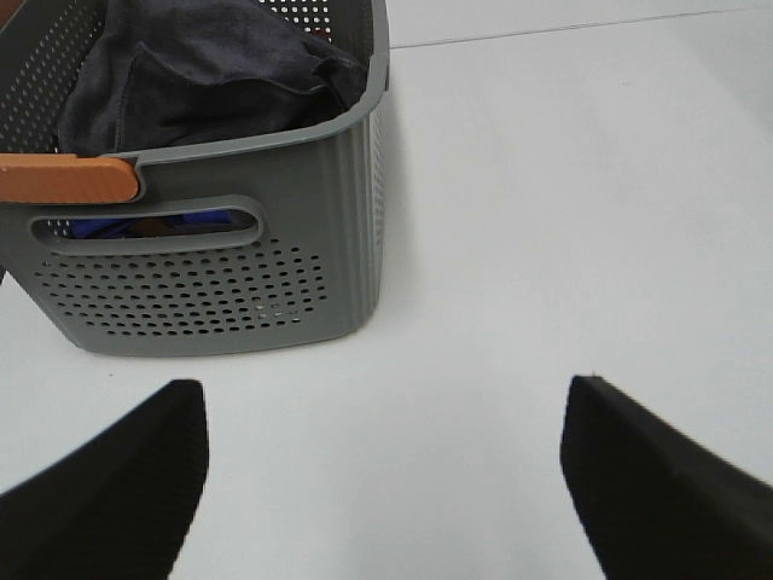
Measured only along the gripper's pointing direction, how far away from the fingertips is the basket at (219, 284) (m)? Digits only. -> 0.23
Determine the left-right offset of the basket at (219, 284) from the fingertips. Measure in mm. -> left: 96
